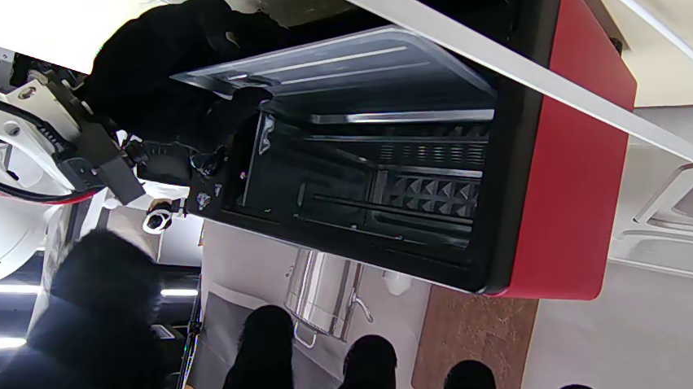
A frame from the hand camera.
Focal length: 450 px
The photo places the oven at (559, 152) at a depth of 23.5 cm.
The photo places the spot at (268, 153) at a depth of 40.9 cm.
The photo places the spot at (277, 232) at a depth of 32.0 cm.
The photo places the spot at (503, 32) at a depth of 22.2 cm.
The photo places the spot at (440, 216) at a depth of 42.0 cm.
